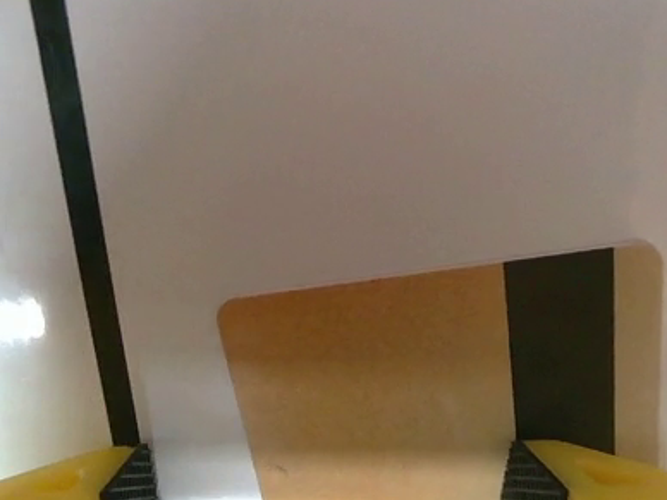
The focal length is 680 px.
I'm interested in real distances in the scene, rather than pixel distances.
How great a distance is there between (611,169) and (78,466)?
7.2cm

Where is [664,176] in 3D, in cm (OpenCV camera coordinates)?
(3.7, -0.8, 7.7)

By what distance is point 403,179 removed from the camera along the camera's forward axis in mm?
78

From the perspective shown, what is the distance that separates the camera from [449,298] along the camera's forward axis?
8.3cm

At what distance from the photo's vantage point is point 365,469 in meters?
0.09

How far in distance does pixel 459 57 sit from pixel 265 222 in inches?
1.13

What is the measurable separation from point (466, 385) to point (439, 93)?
37 mm

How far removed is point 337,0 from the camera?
0.07m

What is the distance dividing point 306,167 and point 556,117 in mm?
28

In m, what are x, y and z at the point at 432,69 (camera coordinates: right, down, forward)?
(0.011, -0.019, 0.072)

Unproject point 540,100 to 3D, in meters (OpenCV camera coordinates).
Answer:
(0.022, -0.016, 0.074)

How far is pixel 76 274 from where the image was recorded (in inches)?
3.27

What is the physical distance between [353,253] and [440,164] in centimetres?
1.5

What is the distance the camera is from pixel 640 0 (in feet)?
0.23

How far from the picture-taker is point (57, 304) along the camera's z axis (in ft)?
0.28

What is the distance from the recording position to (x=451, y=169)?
0.08 meters

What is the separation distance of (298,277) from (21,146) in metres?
0.04

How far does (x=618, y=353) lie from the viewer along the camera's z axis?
3.38 inches
